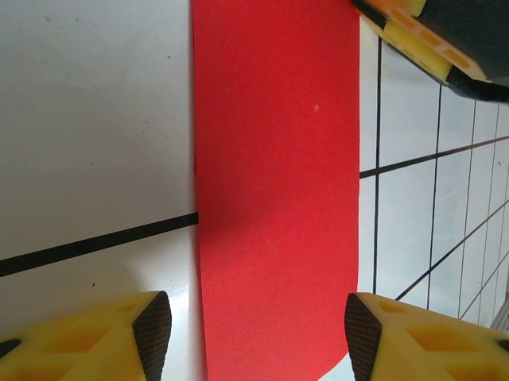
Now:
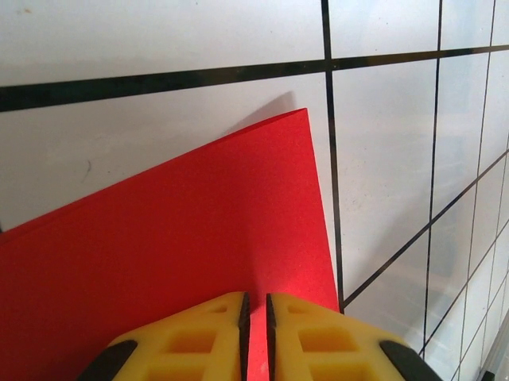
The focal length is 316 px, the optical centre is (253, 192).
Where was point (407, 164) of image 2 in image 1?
[422, 92]
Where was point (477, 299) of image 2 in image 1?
[472, 267]
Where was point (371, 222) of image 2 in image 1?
[398, 119]
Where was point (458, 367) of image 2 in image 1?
hidden
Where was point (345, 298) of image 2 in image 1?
[380, 165]
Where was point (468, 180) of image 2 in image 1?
[464, 141]
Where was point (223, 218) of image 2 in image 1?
[325, 45]
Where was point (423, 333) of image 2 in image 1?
[429, 256]
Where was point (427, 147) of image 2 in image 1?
[435, 88]
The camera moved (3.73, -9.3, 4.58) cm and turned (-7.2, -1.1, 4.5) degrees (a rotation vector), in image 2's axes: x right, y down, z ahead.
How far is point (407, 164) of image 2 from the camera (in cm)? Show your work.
In image 1: (422, 92)
Lens distortion: small
Without the rotation = (422, 92) rotated by (7.2, 1.1, -4.5) degrees = (429, 31)
Disparity in y = 31 - 164 = -133 px
Pixels from centre = 31 - 192 = -161 px
Depth = (focal length * move down - pixels from centre * move ahead) / disparity = (316 * (-9.3) - (-161) * 4.58) / (-133) = (-2938.8 - (-737.38)) / (-133) = -2201.42 / (-133) = 16.6 cm
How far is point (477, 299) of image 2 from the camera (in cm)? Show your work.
In image 1: (472, 267)
Lens distortion: small
Without the rotation = (472, 267) rotated by (7.2, 1.1, -4.5) degrees = (481, 209)
Disparity in y = 209 - 299 = -90 px
Pixels from centre = 209 - 192 = 17 px
Depth = (focal length * move down - pixels from centre * move ahead) / disparity = (316 * (-9.3) - 17 * 4.58) / (-90) = (-2938.8 - 77.86) / (-90) = -3016.66 / (-90) = 33.5 cm
